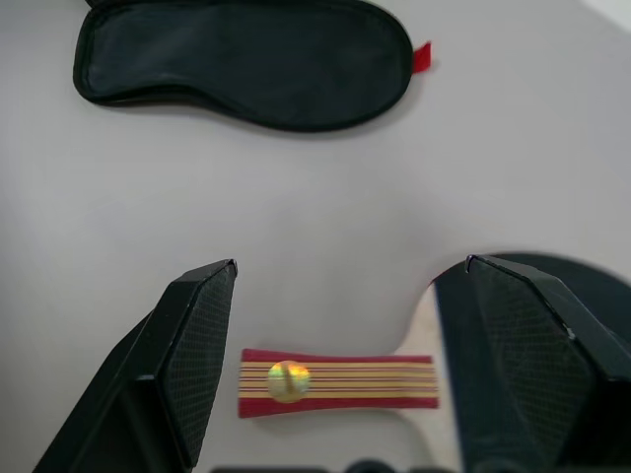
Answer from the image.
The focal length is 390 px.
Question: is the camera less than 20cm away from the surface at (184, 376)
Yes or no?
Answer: yes

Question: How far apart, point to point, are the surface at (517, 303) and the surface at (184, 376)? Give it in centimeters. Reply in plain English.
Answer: Roughly 6.7cm.

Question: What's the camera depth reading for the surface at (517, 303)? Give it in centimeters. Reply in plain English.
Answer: About 8.1cm.

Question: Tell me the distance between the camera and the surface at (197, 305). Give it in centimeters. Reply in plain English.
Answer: The depth is 7.5cm.

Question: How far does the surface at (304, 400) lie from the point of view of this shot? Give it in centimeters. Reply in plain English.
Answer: The camera is 16.7cm from the surface at (304, 400).

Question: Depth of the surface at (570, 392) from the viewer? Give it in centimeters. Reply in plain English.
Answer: The surface at (570, 392) sits about 6.4cm away.

